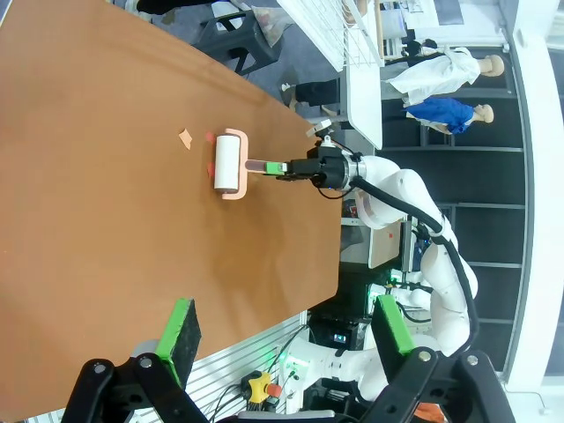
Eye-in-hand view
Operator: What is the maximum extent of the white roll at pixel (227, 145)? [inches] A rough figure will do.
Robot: roughly 4 in
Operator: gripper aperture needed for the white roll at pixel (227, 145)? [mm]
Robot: roughly 45 mm
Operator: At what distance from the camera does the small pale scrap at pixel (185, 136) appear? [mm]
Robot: roughly 523 mm
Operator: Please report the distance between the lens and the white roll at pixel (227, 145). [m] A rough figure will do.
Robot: roughly 0.58 m
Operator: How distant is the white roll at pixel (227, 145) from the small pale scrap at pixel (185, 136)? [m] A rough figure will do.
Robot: roughly 0.09 m
